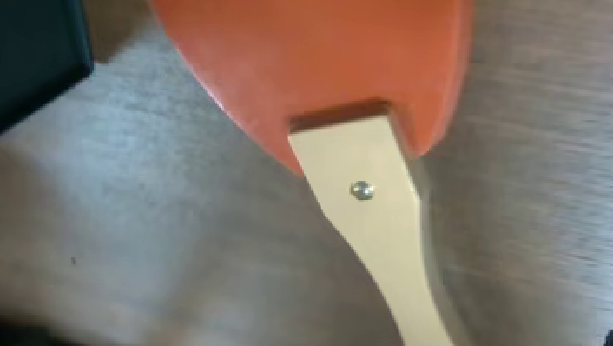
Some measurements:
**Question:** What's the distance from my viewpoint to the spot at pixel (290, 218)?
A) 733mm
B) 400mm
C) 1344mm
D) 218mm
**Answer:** D

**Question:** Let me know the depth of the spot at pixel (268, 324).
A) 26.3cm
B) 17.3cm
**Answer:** A

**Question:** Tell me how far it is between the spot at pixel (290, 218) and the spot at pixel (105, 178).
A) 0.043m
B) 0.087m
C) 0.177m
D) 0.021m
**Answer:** B

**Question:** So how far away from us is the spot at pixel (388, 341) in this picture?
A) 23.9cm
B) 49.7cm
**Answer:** A

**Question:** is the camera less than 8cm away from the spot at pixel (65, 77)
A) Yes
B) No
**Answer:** B

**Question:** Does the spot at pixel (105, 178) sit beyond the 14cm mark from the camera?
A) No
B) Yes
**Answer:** B

